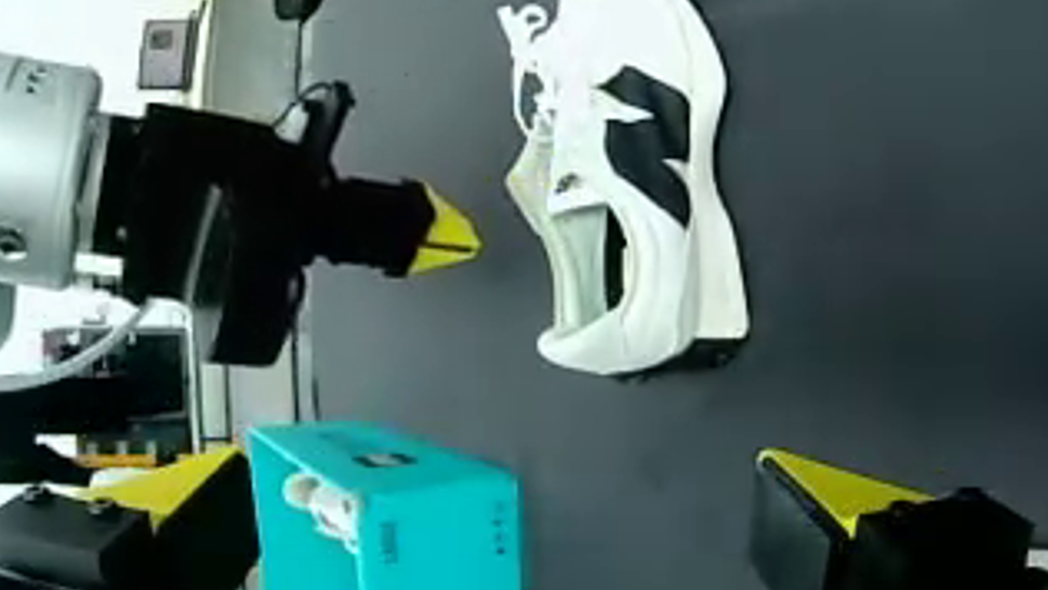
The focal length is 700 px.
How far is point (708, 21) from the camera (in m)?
0.440
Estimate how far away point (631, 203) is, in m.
0.385
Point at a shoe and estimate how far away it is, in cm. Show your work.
Pixel: (618, 84)
Endpoints: (513, 171), (715, 151)
Apparent size = sqrt((715 - 513)^2 + (171 - 151)^2) = 203 px
Real size ≈ 12.5 cm
Depth = focal length * real size / apparent size = 700 * 12.5 / 203 = 43.1 cm
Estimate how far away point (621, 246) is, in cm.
45.0
